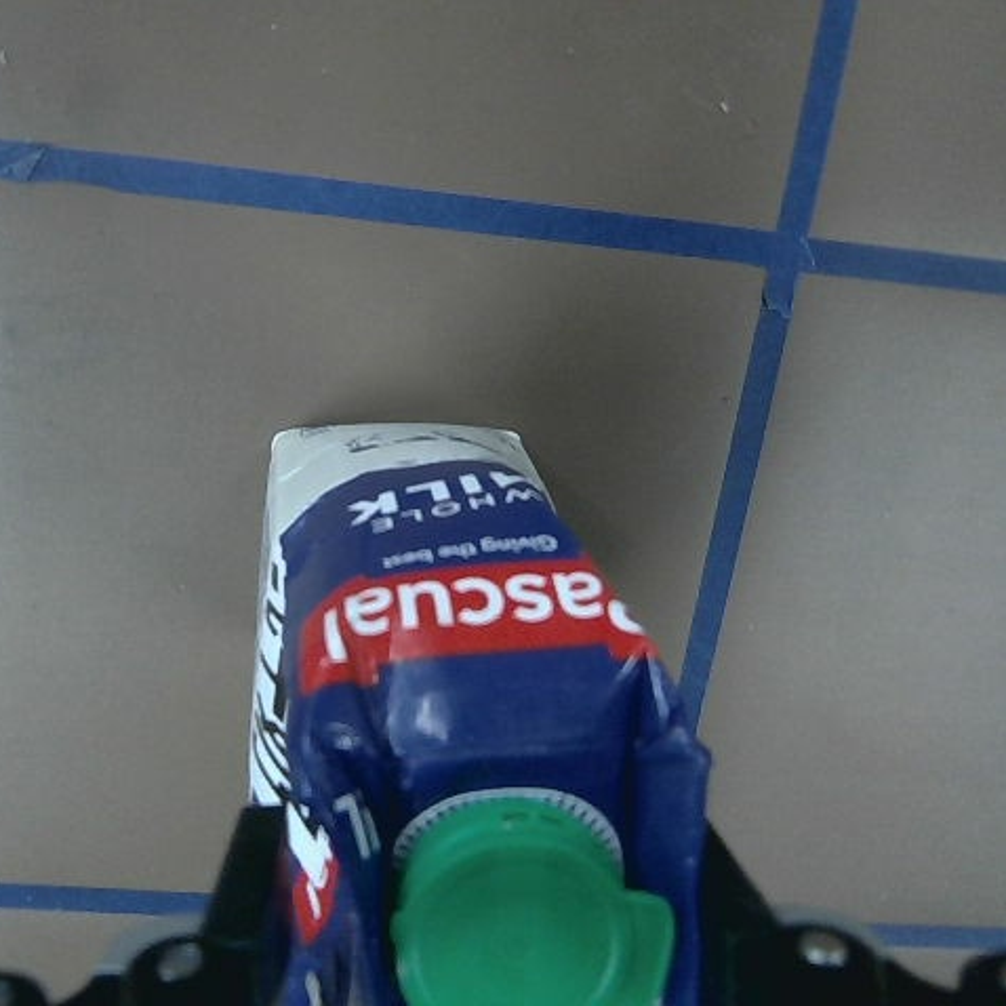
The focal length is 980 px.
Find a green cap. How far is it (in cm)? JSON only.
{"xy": [518, 912], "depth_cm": 12.0}
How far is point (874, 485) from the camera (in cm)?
31.2
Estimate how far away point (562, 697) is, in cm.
13.1
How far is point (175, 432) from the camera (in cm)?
29.3
